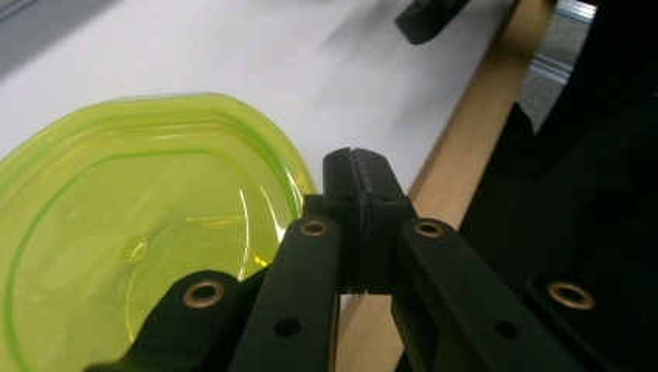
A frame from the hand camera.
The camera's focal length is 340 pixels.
**37 centimeters: is the lid at (123, 231) farther than that from the camera? (Y/N)**
N.

**Which sits closer to the camera, the spot at pixel (533, 44) or the spot at pixel (11, 216), in this frame?**
spot at pixel (11, 216)

**Distance of the spot at pixel (394, 148) from the lens, in cm? Roughly is fine. Digits only.**
19

**the depth at the spot at pixel (390, 107), in cm? Roughly is fine. Digits only.**
20

**How far does the spot at pixel (109, 42) lie from the point of view of this shot, in cm? Roughly is fine. Digits only.**
21

**What's the z-distance of the spot at pixel (31, 191) from the camera, in cm? Roughly is fine. Digits only.**
16

